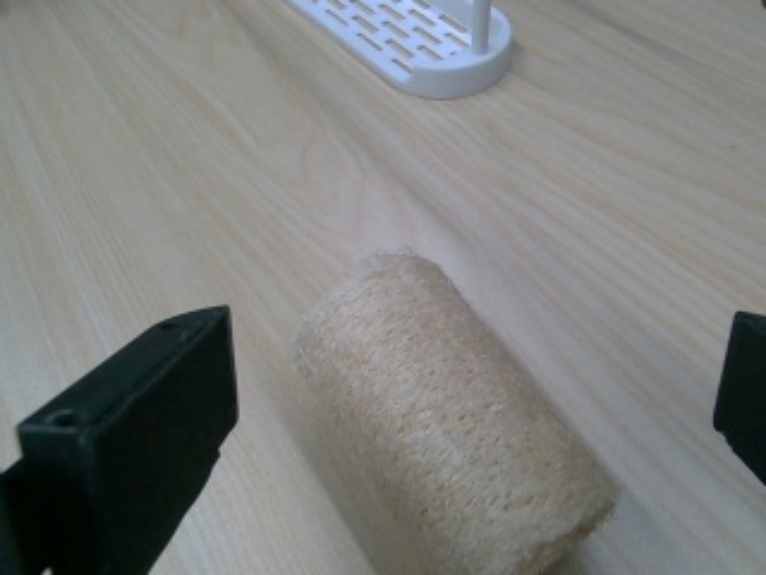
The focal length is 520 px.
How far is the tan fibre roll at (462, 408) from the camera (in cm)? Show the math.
Real span ≈ 4.3 cm
Opposite edges: (375, 481), (515, 365)
Span in the image = √((515 − 375)² + (481 − 365)²) = 182 px
Distance = focal length × real span / span in the image = 520 × 4.3 / 182 = 12.3 cm
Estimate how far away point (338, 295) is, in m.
0.13
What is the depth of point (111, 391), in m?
0.06
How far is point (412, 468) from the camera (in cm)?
11.4
